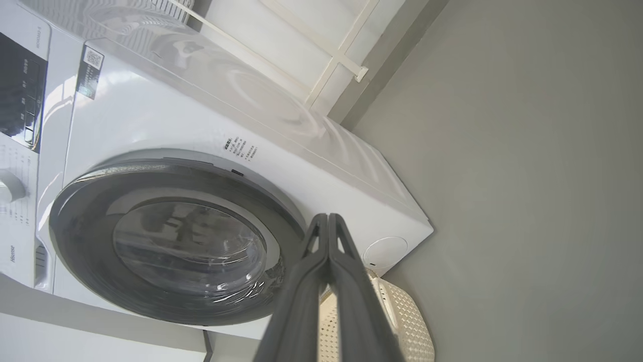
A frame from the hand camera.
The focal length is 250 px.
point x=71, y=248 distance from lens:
39 centimeters
